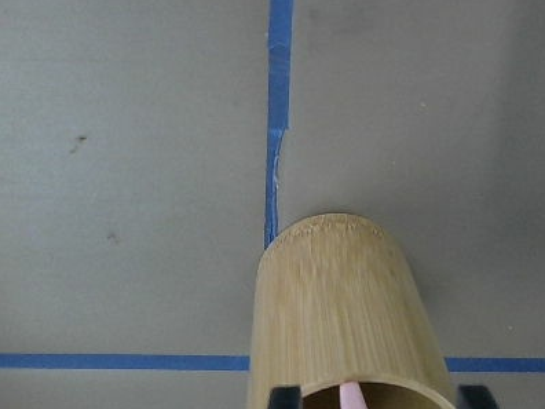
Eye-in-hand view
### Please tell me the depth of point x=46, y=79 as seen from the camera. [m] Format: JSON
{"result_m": 0.302}

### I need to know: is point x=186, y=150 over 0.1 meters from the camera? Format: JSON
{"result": true}

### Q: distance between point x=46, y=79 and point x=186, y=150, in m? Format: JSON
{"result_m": 0.070}

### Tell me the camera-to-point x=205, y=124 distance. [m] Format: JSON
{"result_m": 0.308}

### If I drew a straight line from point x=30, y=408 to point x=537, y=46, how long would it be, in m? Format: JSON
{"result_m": 0.337}

